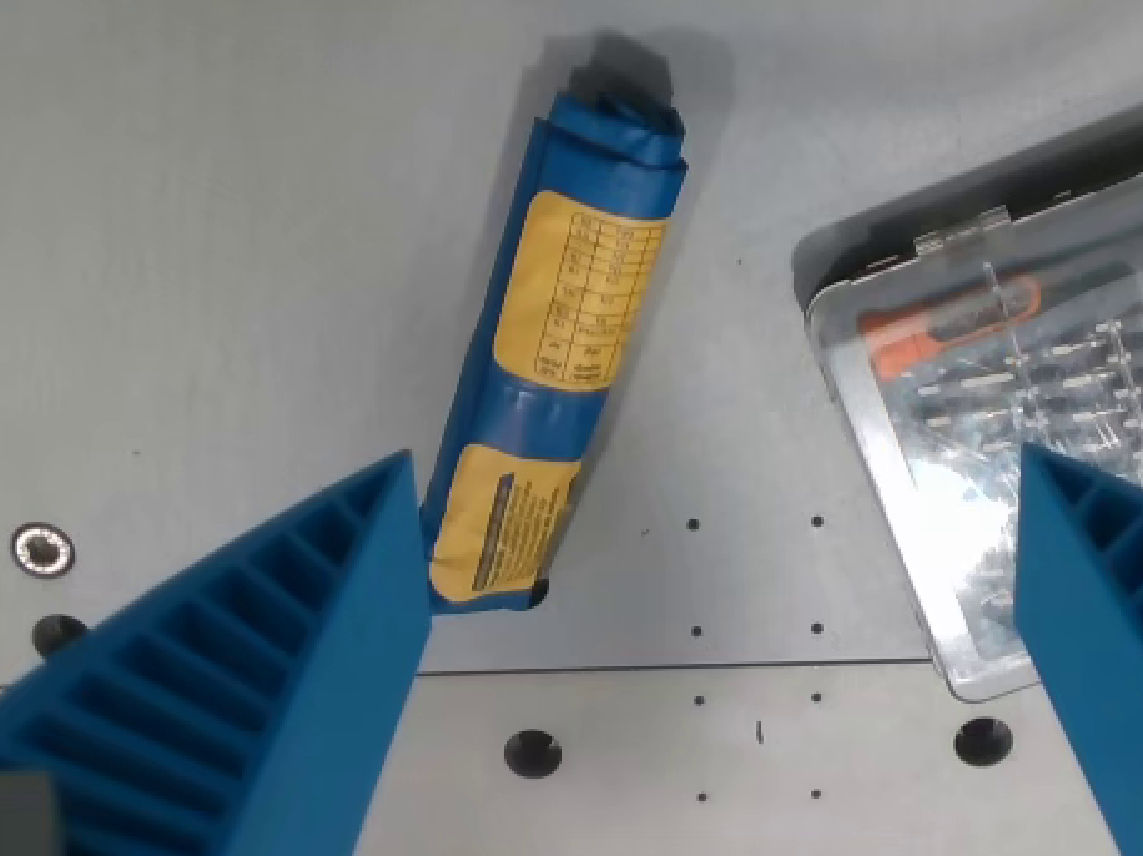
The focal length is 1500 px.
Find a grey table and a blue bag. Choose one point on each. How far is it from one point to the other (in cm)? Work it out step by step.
Grey table: pixel (223, 153), depth: about 39.0 cm
Blue bag: pixel (552, 328), depth: about 37.9 cm
Offset in the image plane: about 9.7 cm
Depth offset = 39.0 - 37.9 = 1.1 cm
Distance = sqrt(offset in the image plane^2 + depth offset^2) = sqrt(9.7^2 + 1.1^2) = 9.8 cm
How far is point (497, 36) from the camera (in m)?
0.378
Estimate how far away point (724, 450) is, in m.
0.429
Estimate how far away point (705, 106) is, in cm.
38.6
